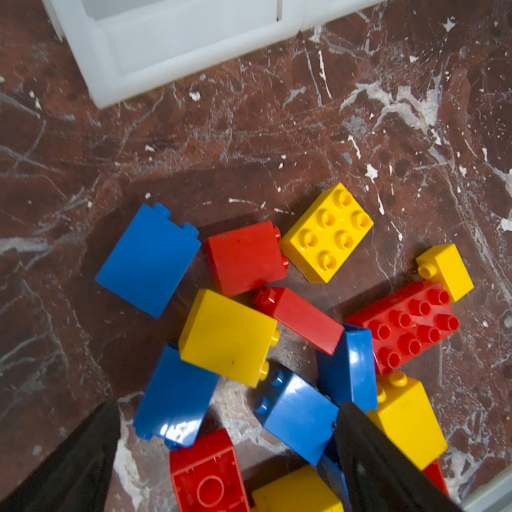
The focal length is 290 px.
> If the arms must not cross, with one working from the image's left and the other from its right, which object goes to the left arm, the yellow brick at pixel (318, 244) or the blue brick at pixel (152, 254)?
the blue brick
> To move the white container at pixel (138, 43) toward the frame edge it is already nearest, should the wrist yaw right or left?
right
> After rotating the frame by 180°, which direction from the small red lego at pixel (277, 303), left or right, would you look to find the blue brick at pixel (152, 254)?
right
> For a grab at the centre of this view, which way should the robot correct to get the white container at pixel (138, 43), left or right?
left
